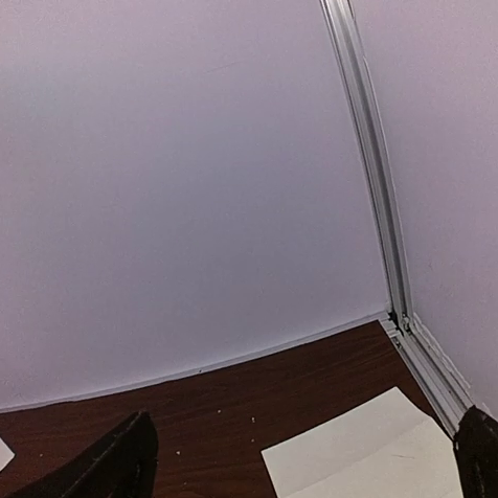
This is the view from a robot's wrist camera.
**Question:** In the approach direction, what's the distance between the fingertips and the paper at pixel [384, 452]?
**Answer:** 16 cm

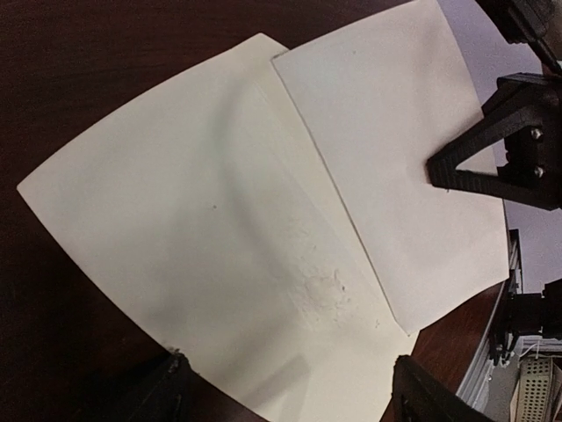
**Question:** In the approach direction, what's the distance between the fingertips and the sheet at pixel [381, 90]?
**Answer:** 9 cm

